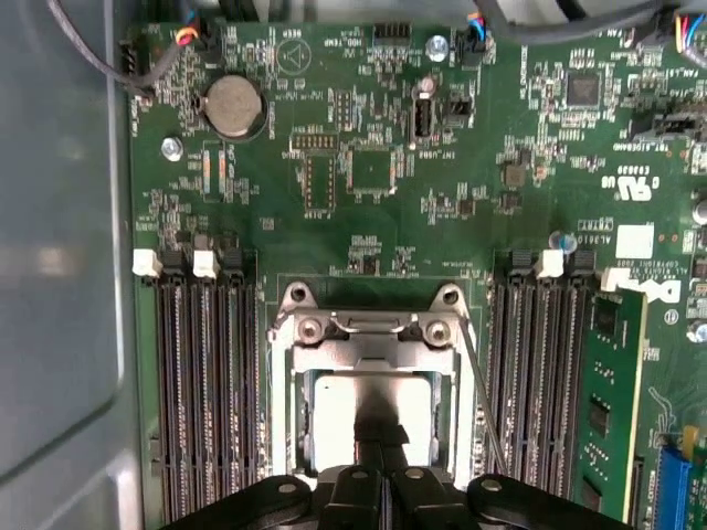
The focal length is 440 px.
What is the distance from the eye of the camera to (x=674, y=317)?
16.0 cm

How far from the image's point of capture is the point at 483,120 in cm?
15.5

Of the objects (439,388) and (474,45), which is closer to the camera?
(474,45)

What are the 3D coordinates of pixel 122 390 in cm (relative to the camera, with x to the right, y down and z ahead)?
(-8.6, 4.4, 16.1)

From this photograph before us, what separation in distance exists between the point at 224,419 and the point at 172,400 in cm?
2.1

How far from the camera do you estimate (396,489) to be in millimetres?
105

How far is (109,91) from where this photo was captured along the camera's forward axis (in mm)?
150

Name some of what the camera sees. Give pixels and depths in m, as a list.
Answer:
- grey case wall (55, 277): 0.127 m
- silvery cpu cover (370, 351): 0.157 m
- green memory card (608, 410): 0.142 m

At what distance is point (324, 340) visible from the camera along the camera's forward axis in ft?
0.515

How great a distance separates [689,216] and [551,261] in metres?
0.062

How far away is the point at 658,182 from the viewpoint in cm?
15.5

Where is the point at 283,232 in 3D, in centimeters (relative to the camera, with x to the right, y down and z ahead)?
(-2.6, -1.4, 16.0)

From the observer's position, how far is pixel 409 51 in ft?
0.501

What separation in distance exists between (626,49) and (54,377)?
0.703 feet

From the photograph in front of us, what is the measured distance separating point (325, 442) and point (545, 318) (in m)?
0.092

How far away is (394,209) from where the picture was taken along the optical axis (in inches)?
6.25

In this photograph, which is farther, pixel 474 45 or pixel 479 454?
pixel 479 454
